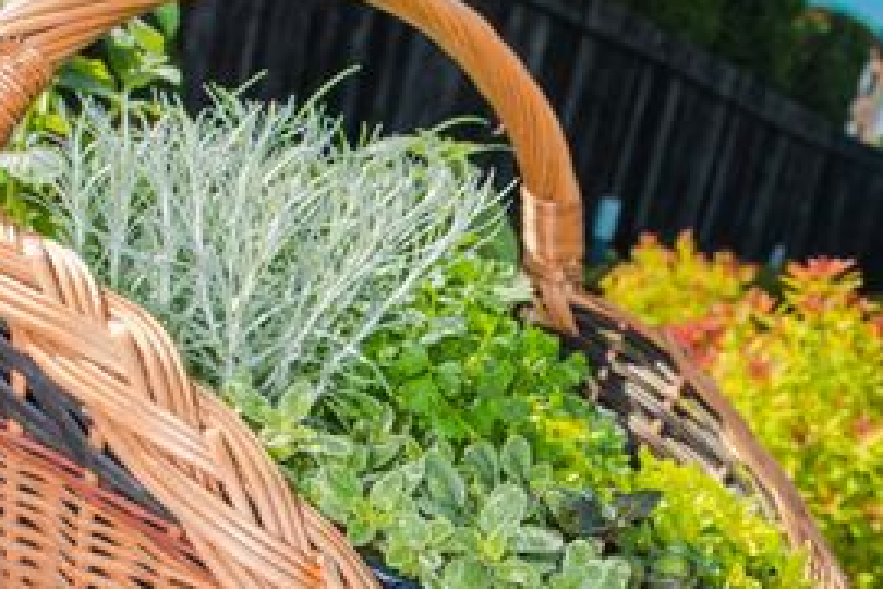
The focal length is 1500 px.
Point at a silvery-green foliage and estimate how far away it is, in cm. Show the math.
Position in the image: (266, 230)
Opposite edges: (40, 201), (495, 237)
Size in pixels = √((495 - 40)² + (237 - 201)²) = 456 px
Physical size ≈ 22.2 cm
Distance from the camera = focal length × physical size / size in pixels = 1500 × 22.2 / 456 = 73.0 cm
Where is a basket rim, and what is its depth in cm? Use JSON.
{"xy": [305, 544], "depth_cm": 53.6}
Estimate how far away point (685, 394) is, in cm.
92.6
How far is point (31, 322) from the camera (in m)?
0.566
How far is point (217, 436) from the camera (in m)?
0.546
